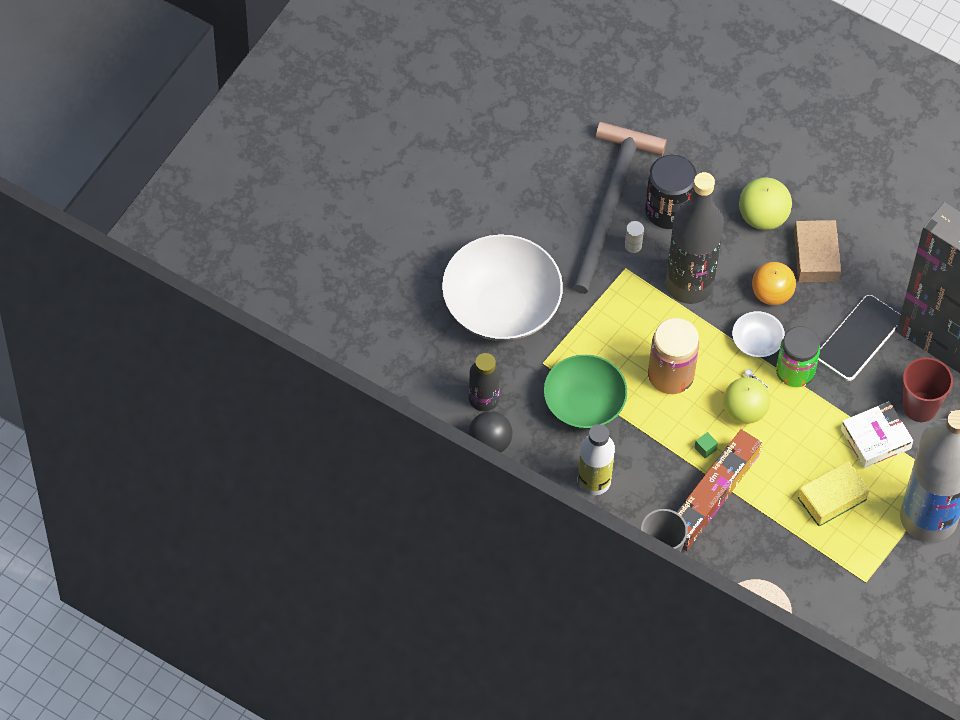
Compute the norm of the vector from the cylinder at (634, 237) to the hammer at (612, 193).

0.3 feet.

please estimate depth for the box at (876, 434)

17.0 feet.

How far would I have to move to get from point (934, 397) to point (703, 296) in a straight line?

1.3 feet.

Range to the bowl at (502, 287)?

17.5 feet.

Distance of the cylinder at (634, 237) from camera < 11 feet? Yes or no?

No.

How far is the hammer at (612, 193) from where the picture was taken?

17.7 feet.

From this vantage point, how far off is point (168, 401)?

16.7 feet.

